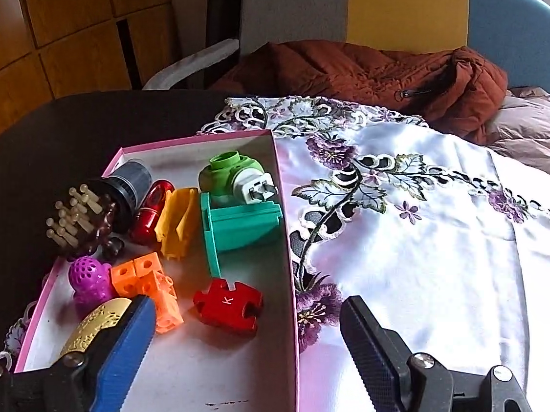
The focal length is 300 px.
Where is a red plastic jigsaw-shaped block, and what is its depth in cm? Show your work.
Pixel: (229, 305)
Edge pixels: (194, 294), (259, 314)
Size in the image = √((259 - 194)² + (314 - 294)²) = 68 px
Physical size ≈ 4.6 cm
Depth = focal length × physical size / size in the image = 300 × 4.6 / 68 = 20.3 cm
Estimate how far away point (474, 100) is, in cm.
46.7
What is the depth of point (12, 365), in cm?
17.2
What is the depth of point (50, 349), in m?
0.18
